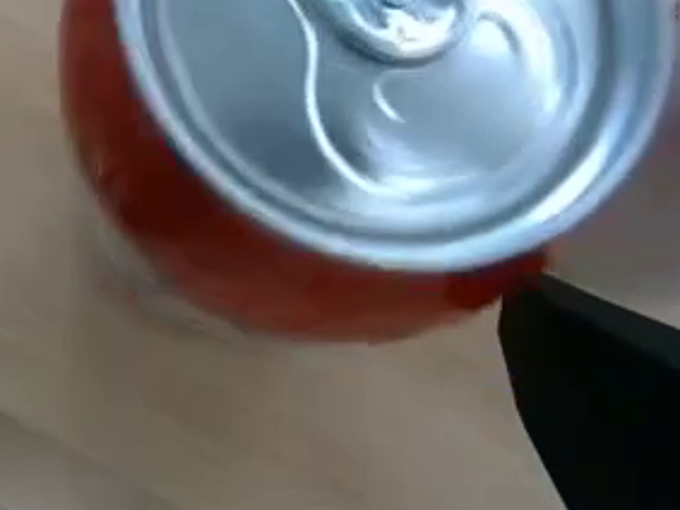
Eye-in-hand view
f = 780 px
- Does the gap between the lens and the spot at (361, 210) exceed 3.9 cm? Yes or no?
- Yes.
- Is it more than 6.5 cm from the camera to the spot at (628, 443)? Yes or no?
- Yes.
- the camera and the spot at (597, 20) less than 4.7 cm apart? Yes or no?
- No.
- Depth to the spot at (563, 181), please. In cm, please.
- Close to 9.7 cm.
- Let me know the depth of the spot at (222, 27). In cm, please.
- I'd estimate 8.8 cm.
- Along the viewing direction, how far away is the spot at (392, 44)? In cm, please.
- Approximately 9.2 cm.
